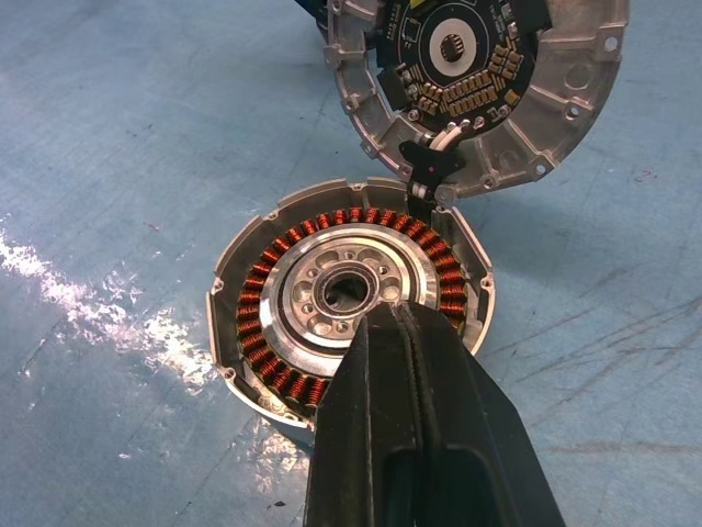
less depth (the surface at (197, 30) vs the surface at (163, 380)) ... surface at (163, 380)
distance between the surface at (387, 224) and the surface at (681, 405) (m) ... 0.111
range the surface at (574, 239) to the surface at (228, 225) (m) ... 0.156
depth to the surface at (387, 224) (m) ... 0.164
measured depth of the surface at (574, 239) (m) ... 0.176
nearer of the surface at (179, 265) and the surface at (681, 405) ... surface at (681, 405)
